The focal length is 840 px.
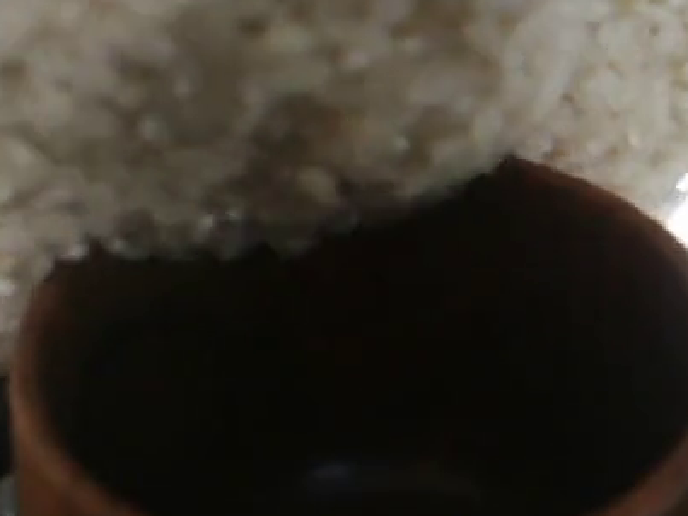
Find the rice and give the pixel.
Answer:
(243, 9)

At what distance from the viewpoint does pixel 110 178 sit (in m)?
0.078

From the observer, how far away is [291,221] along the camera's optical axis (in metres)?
0.090

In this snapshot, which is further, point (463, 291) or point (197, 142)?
point (463, 291)

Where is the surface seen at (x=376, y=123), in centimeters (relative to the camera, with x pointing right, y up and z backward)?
(0.3, 1.3, -8.0)

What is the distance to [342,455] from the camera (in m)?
0.124

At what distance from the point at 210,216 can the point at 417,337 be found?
0.130ft

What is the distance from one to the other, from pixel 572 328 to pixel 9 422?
6.6 centimetres

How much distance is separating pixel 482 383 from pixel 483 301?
0.013 meters

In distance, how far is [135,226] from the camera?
0.085 metres

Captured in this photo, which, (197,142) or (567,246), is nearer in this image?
(197,142)

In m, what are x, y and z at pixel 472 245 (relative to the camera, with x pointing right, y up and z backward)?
(0.016, 0.002, -0.106)

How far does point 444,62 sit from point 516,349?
1.97 inches

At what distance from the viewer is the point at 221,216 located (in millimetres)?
86

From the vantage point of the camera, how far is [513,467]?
0.120 meters

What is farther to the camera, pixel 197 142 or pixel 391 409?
pixel 391 409

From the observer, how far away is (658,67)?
0.107 metres

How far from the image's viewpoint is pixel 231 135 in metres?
0.076
